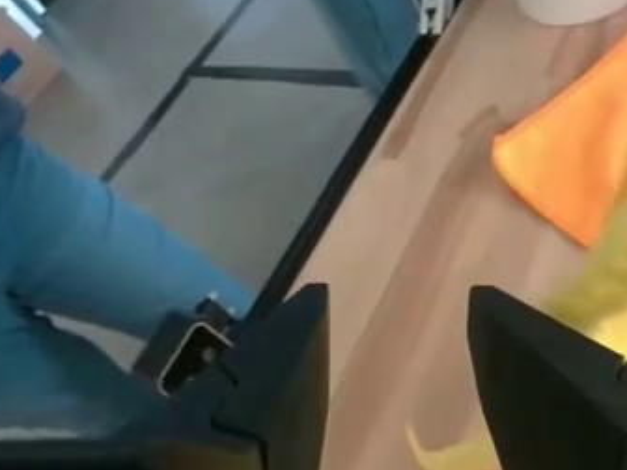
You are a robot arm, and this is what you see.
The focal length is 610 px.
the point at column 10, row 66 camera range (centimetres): 286.8
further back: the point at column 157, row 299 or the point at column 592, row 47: point at column 157, row 299
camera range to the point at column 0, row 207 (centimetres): 70.7
